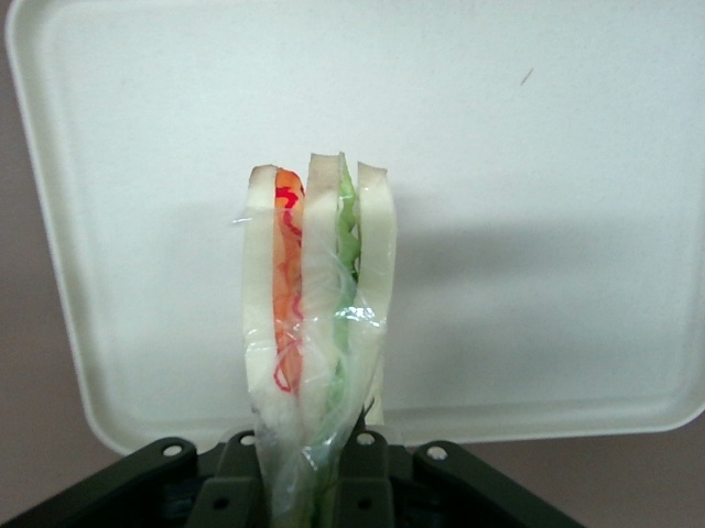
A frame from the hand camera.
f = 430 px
[request] What's the camera's distance to the spot at column 666, row 147? Reply in plain English.
[reply] Estimated at 23.4 cm.
[request] What depth does the camera see the spot at column 463, row 300 at? Reply in plain English.
[reply] Roughly 25.1 cm.
[request] Tell me which of the spot at column 79, row 473 and the spot at column 672, row 178 sits nearer to the lens. Reply in plain English.
[reply] The spot at column 672, row 178 sits closer.
[request] Quick one: depth of the spot at column 90, row 65? Reply in plain English.
[reply] It's 22.4 cm away.
[request] From this vantage point, how far off is the spot at column 673, row 145? Reply in plain English.
[reply] Roughly 23.3 cm.
[request] How far away from the viewer does the spot at column 21, row 193 sit? Reply in plain English.
[reply] Its depth is about 23.9 cm.
